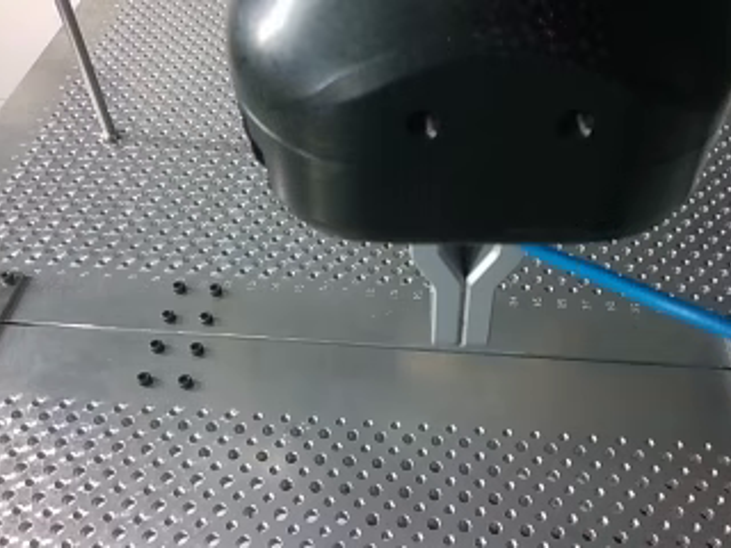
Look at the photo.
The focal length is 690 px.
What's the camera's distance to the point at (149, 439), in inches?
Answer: about 19.5 in
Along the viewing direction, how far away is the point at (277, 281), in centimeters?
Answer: about 59.1 cm
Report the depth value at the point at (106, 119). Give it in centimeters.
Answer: about 71.0 cm
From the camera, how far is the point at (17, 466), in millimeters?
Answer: about 486 mm
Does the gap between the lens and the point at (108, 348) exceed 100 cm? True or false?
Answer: false
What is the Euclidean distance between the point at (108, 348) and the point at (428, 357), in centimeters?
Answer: about 24.7 cm
